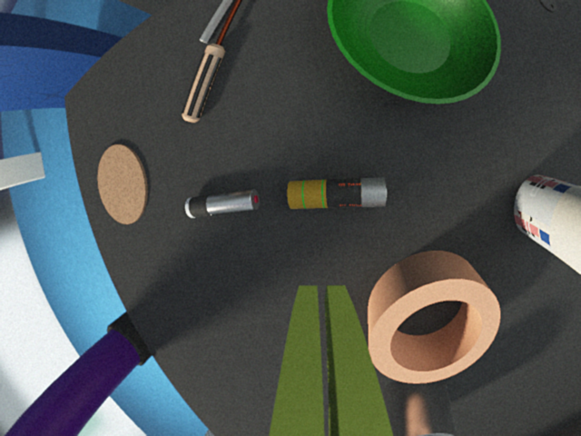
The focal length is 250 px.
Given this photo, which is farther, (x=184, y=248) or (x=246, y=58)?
(x=184, y=248)

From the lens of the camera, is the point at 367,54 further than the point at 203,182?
No

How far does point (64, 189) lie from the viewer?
1.560 meters

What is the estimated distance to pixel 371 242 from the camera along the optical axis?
0.197 m

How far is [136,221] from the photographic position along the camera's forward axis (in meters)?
0.256

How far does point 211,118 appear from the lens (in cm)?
20.0

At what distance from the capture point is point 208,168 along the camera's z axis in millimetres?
214

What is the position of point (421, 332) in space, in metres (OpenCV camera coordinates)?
(0.129, 0.112, 0.209)

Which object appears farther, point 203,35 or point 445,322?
point 445,322

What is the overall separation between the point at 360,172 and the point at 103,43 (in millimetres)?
1418

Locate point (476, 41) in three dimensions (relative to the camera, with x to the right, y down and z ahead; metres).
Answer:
(0.133, -0.126, 0.116)

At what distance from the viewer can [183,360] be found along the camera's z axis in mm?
313

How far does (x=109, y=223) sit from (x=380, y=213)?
0.316m

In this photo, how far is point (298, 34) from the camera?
0.164 metres

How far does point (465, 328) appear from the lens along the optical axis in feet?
0.565

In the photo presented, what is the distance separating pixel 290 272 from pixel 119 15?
1.956 meters

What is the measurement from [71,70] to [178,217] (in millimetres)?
1293
